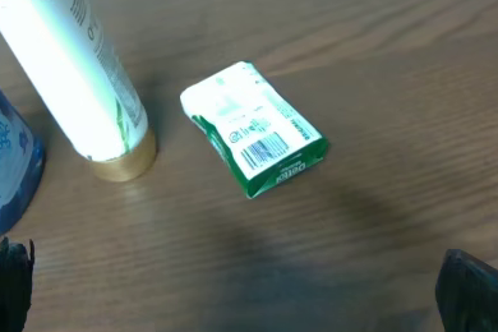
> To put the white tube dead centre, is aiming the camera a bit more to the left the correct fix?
yes
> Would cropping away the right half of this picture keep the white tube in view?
yes
